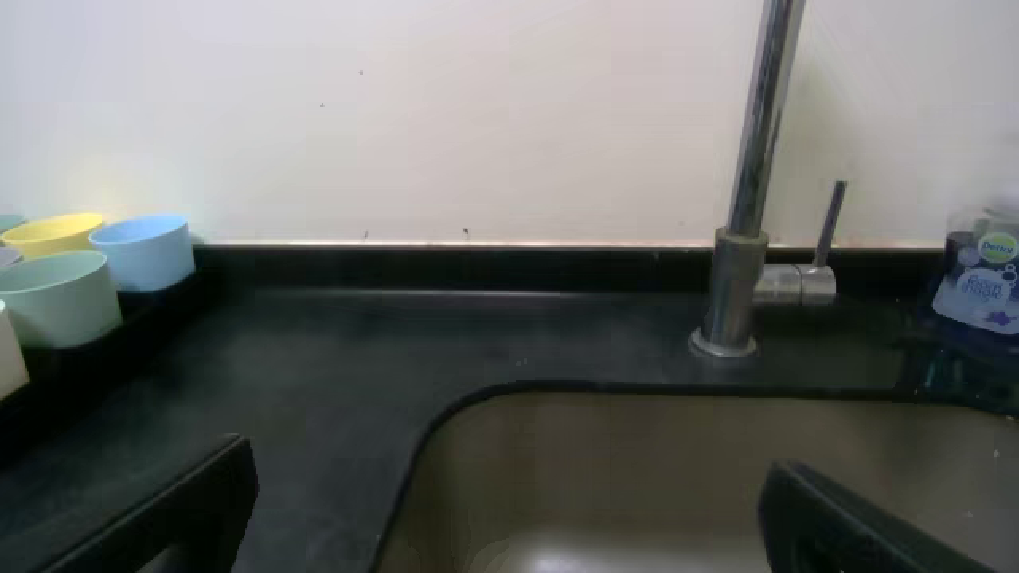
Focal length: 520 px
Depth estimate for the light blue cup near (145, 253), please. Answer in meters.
0.440 m
